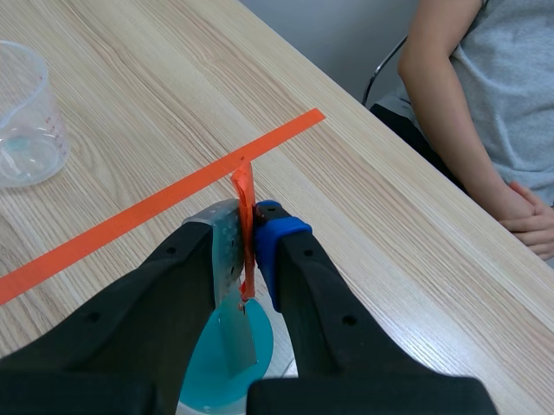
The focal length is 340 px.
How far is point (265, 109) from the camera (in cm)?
40.5
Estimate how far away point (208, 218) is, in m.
0.106
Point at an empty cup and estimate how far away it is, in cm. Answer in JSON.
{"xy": [26, 120], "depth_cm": 23.3}
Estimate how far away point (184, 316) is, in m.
0.089
